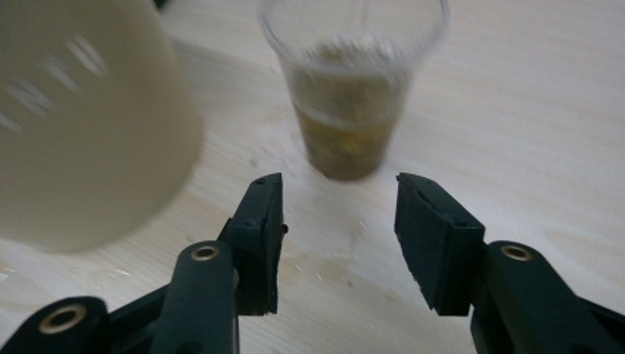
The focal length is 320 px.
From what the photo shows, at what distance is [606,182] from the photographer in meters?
0.180

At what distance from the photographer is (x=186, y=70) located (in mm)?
249

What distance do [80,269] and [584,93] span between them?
1.082 feet

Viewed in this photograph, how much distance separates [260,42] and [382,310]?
0.219 m

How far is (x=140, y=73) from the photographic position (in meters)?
0.141

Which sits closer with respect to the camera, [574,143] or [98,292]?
[98,292]

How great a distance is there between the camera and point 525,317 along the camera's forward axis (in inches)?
1.98

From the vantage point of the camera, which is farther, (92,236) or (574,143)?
(574,143)

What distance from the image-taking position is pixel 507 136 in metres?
0.200

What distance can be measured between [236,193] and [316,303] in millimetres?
78

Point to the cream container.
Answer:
(80,124)

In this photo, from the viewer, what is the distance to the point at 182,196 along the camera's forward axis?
19.2 cm

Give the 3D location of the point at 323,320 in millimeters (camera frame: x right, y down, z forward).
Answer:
(6, 69, 153)

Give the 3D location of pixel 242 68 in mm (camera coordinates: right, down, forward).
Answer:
(-54, -83, 246)

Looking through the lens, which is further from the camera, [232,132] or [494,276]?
[232,132]

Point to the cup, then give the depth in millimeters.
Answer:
[350, 111], 132 millimeters

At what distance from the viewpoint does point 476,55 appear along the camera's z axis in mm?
238

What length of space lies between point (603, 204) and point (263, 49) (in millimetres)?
245

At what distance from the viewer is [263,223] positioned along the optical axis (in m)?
0.074
